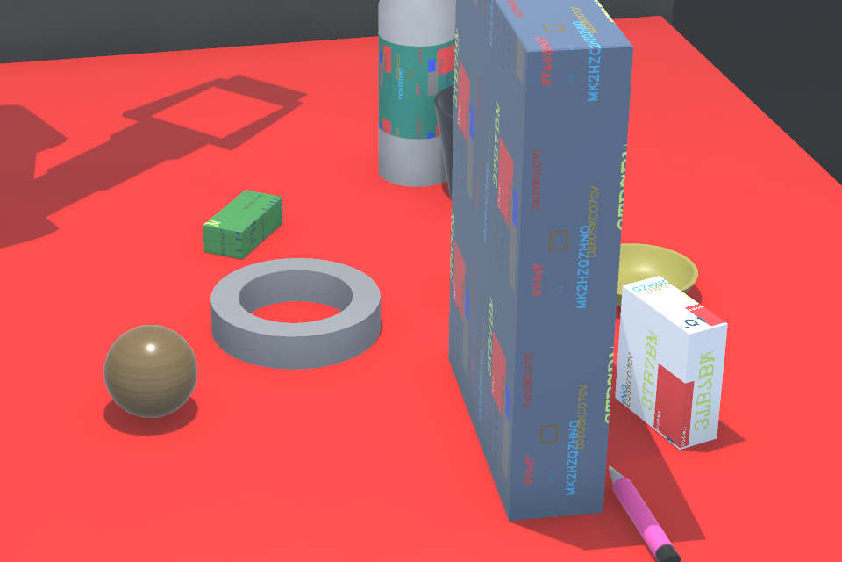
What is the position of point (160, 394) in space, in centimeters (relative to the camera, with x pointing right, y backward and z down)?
(-15.6, -115.7, 6.8)

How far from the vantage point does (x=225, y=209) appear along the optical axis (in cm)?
140.4

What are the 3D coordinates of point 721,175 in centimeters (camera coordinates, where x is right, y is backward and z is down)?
(23.7, -152.5, -8.3)

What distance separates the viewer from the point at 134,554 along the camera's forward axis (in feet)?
3.473

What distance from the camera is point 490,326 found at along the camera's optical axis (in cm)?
110.6

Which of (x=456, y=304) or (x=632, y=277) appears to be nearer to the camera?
(x=456, y=304)

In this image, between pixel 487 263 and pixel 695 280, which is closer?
pixel 487 263

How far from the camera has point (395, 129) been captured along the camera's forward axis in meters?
1.482

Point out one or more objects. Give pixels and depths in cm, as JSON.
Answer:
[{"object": "box", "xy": [538, 242], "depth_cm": 101.3}, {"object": "marker", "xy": [643, 518], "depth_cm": 107.6}]

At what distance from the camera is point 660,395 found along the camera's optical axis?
3.824 feet

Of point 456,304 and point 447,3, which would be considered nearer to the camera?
point 456,304

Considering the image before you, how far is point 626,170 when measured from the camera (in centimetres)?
153.1

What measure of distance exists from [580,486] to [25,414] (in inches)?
13.76

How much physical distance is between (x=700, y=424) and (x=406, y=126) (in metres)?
0.417

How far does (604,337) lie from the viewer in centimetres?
104.7

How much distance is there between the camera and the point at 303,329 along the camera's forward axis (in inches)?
48.81

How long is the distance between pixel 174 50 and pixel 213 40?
36 millimetres

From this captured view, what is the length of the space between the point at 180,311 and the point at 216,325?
56 millimetres
